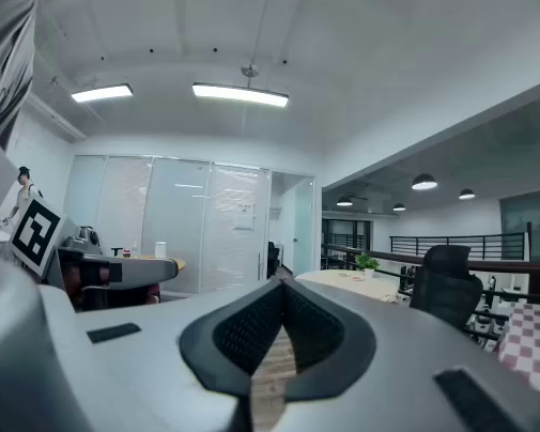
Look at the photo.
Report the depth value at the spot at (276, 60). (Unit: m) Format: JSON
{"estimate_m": 1.82}

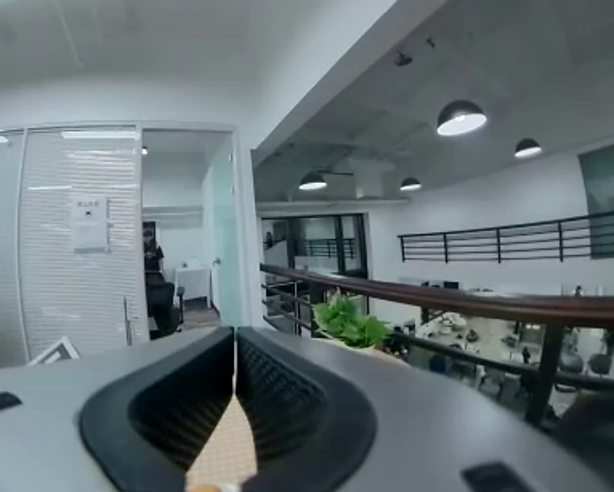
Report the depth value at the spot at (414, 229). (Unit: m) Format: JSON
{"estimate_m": 7.43}

